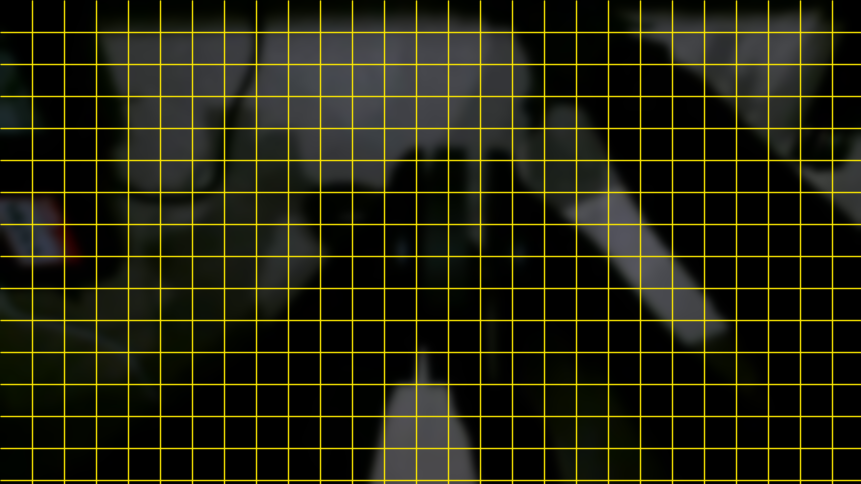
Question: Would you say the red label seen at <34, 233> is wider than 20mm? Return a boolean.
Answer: true

